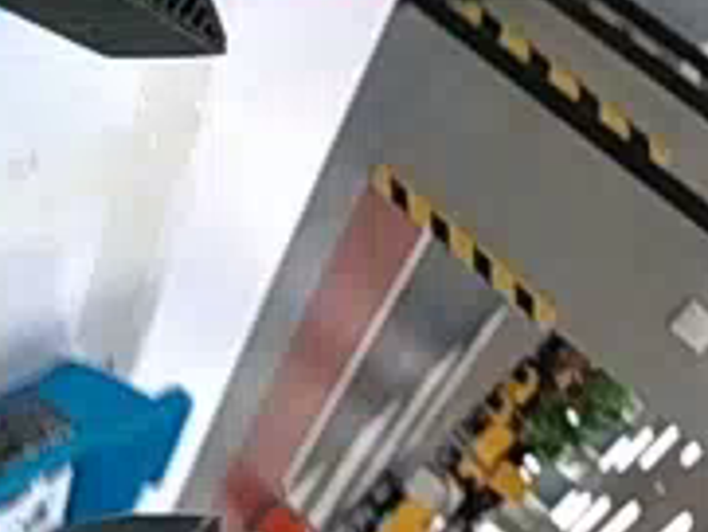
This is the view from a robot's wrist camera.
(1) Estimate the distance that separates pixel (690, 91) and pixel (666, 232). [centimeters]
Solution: 41.5 centimeters
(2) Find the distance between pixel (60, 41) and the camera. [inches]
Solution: 15.5 inches
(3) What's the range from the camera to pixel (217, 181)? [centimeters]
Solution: 57.0 centimeters
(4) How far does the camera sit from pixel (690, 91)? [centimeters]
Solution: 219.2 centimeters
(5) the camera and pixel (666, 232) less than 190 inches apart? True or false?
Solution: true
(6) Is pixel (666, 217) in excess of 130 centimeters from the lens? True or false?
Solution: true
